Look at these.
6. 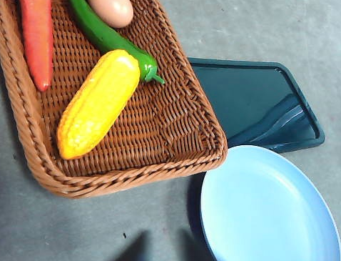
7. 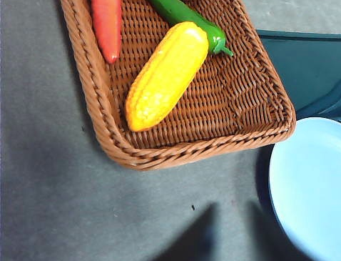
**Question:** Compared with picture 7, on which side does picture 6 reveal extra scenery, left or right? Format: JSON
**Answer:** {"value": "right"}

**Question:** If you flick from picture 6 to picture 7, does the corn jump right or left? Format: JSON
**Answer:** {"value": "right"}

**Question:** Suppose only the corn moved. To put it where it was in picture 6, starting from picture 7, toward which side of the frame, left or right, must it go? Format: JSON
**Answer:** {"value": "left"}

